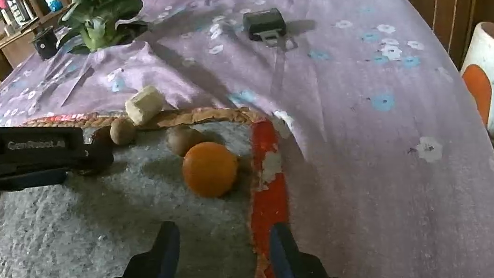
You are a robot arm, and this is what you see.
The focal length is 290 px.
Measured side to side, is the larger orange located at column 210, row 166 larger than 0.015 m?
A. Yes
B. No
A
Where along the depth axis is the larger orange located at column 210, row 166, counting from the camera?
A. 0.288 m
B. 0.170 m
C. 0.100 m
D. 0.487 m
B
